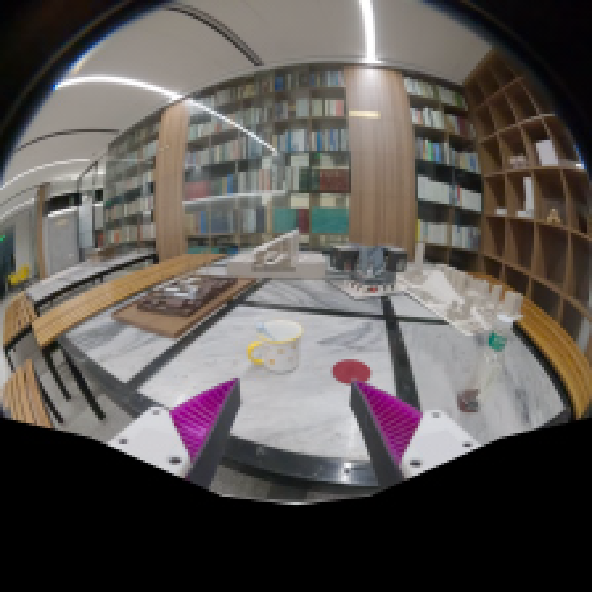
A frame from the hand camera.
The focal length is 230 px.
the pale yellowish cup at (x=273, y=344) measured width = 10 cm.
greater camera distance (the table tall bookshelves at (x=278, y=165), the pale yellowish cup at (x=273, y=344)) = The table tall bookshelves.
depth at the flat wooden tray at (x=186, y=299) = 77 cm.
